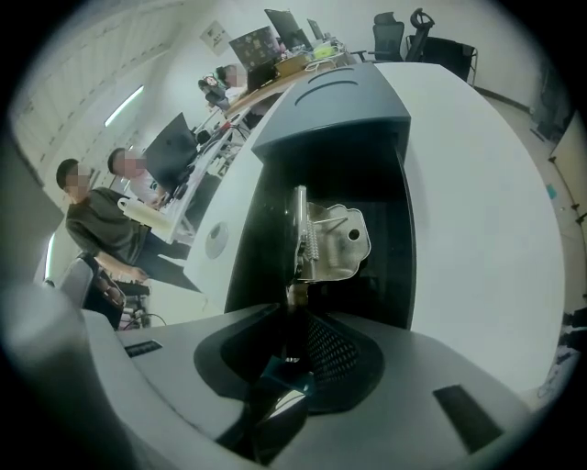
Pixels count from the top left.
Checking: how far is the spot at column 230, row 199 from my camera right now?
29.7 cm from the camera.
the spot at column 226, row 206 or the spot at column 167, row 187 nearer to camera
The spot at column 226, row 206 is closer.
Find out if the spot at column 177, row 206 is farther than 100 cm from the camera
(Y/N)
N.
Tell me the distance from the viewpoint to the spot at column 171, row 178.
Looks like 58.4 cm.
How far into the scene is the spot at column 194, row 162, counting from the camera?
The depth is 68.1 cm.
